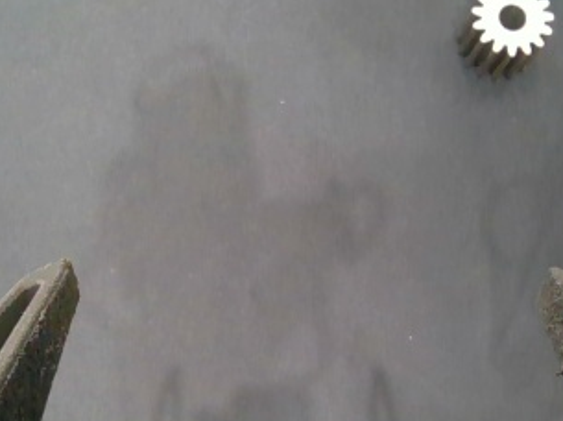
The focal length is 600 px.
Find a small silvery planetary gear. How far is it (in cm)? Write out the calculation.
Location: (506, 30)
Endpoints: (473, 9), (541, 46)
Span in the image = √((541 − 473)² + (46 − 9)²) = 77 px
Physical span ≈ 4.1 cm
Distance from the camera = focal length × physical span / span in the image = 600 × 4.1 / 77 = 31.9 cm
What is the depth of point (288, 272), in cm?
32.4
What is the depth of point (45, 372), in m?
0.110
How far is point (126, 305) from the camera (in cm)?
32.1
